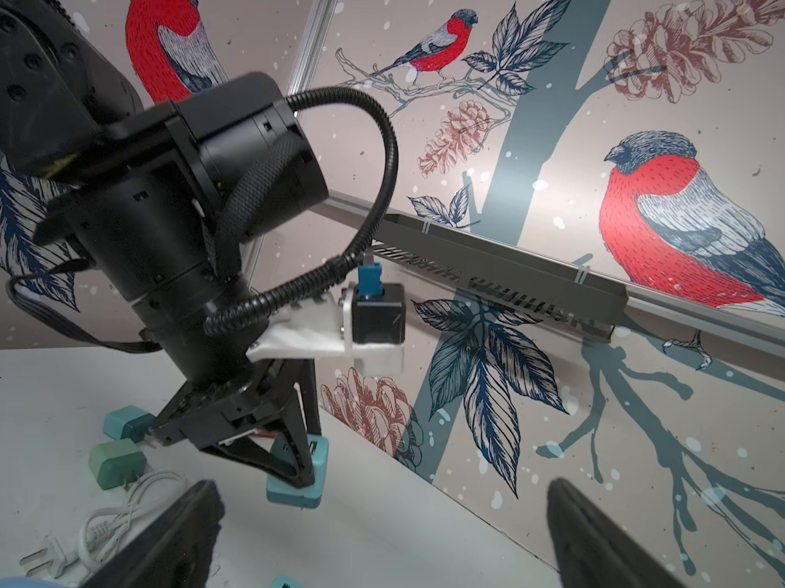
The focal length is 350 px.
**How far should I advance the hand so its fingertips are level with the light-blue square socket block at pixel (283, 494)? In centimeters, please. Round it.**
10 centimetres

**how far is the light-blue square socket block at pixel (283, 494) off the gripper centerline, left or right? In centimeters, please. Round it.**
7 centimetres to the left

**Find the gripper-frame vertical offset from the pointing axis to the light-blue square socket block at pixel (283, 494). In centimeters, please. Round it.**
14 centimetres down

